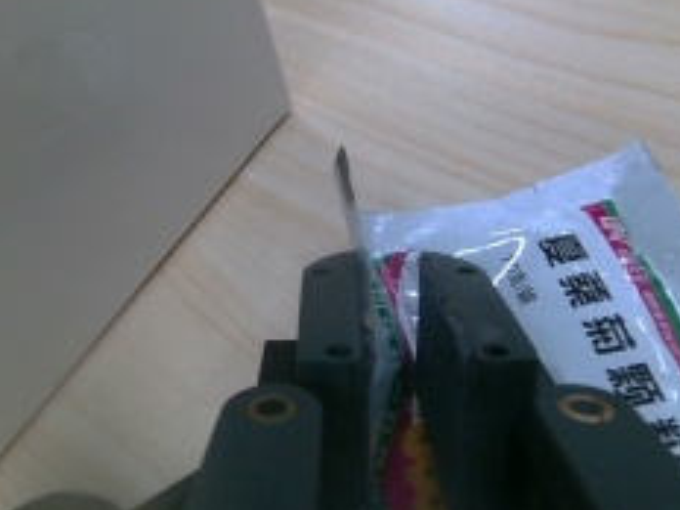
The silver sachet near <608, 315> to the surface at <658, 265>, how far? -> Around 12 millimetres.
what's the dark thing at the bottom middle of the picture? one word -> gripper
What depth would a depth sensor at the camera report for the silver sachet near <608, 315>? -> Around 93 millimetres.
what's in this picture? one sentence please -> a dark gripper is at a white sachet with chinese writing on a light wood-grain surface, next to a plain grey box-like object.
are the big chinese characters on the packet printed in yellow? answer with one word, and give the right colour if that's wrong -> black
